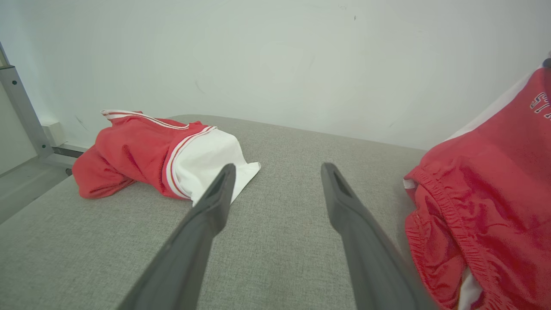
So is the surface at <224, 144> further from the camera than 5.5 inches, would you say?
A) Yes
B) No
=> A) Yes
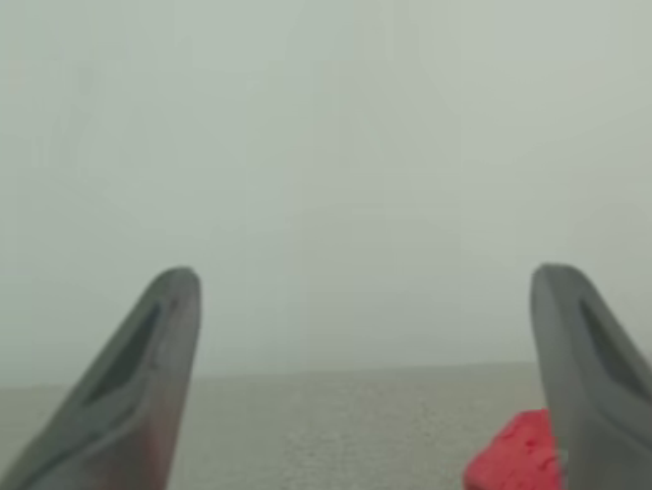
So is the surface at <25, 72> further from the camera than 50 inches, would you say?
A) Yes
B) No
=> B) No
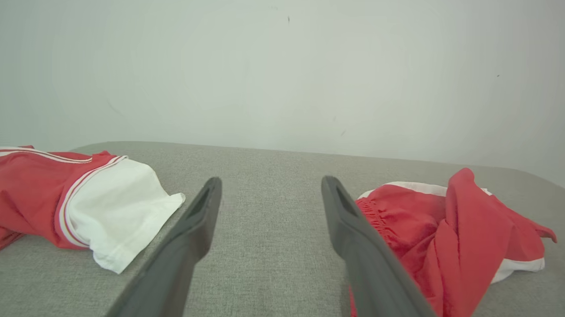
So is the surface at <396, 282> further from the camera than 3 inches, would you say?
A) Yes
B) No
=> B) No
